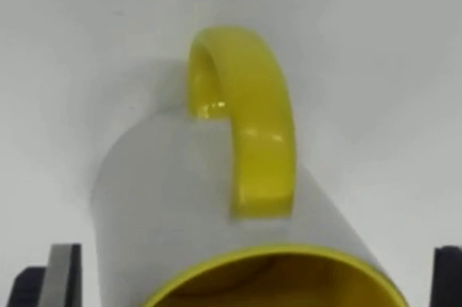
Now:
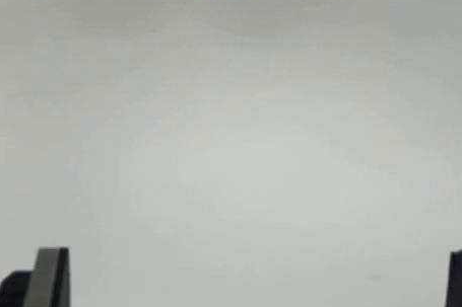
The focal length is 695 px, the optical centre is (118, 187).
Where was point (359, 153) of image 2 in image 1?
out of view
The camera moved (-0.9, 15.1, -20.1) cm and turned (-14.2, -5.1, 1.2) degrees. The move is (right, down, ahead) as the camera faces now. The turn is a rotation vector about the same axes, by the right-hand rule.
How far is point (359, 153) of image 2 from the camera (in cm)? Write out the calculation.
In image 1: out of view, so can't triangulate
Depth by eye ≈ 62.3 cm
